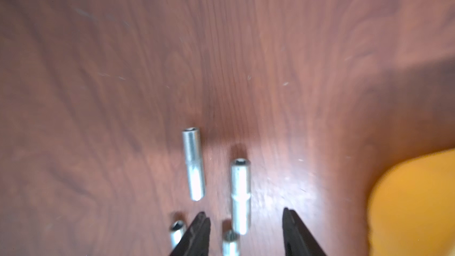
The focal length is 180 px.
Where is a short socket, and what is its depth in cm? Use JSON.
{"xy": [240, 169], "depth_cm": 12.4}
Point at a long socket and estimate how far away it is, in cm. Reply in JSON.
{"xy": [192, 133], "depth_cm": 12.1}
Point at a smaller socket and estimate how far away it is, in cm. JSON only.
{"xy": [231, 237], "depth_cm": 13.9}
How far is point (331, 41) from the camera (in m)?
0.125
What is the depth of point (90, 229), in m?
0.138
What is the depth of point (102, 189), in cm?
13.3
